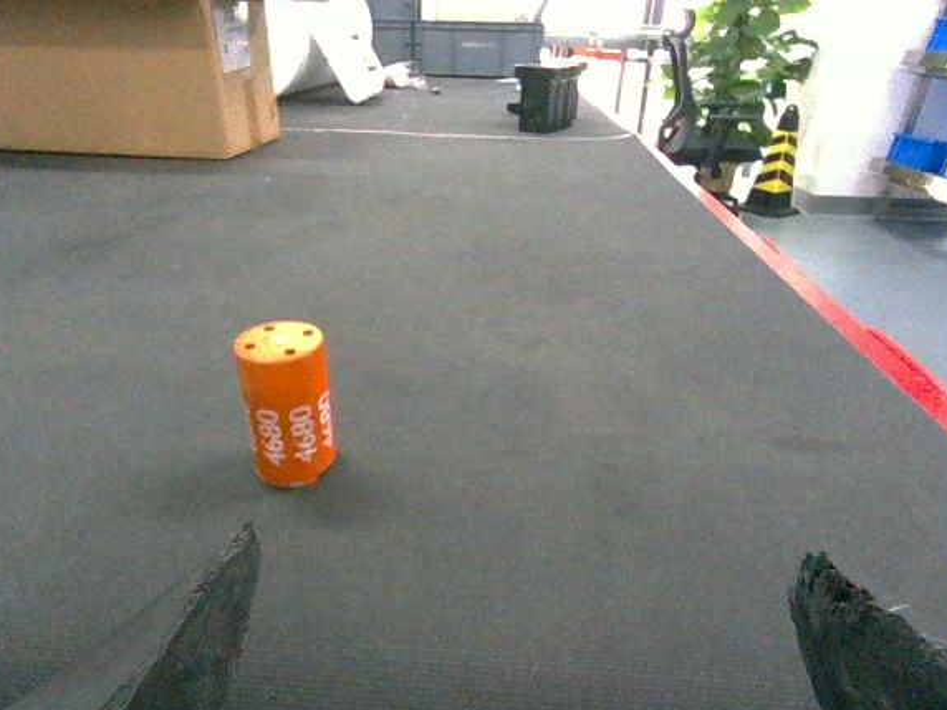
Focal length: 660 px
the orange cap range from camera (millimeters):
338
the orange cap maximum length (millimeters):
90
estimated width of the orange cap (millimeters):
43
